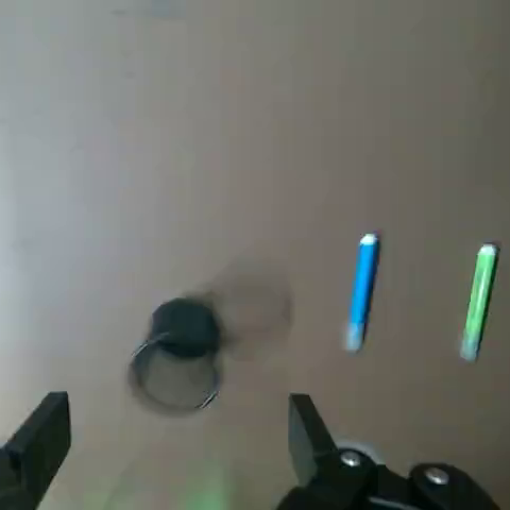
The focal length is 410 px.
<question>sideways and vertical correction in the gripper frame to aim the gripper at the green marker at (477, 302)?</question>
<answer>Right: 29.7 centimetres, down: 2.6 centimetres.</answer>
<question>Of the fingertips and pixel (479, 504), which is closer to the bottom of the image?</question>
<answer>Pixel (479, 504).</answer>
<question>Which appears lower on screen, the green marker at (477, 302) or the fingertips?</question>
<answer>The fingertips.</answer>
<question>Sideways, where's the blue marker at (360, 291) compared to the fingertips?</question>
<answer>Right: 17.3 centimetres.</answer>
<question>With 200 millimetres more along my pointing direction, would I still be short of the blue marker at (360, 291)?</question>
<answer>Yep.</answer>
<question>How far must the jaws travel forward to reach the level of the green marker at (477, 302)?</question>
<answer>27.7 centimetres.</answer>
